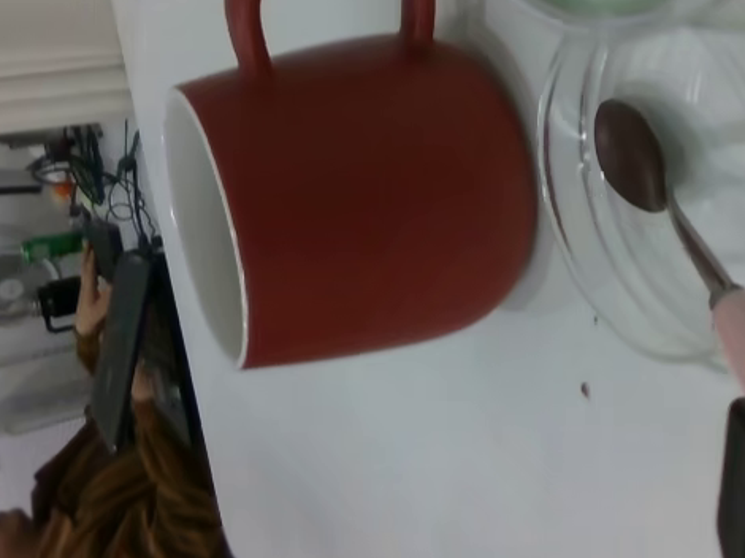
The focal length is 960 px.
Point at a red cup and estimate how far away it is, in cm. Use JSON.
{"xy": [354, 179], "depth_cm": 24.1}
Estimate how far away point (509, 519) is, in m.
0.333
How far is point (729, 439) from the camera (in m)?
0.125
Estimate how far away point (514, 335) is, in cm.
30.3
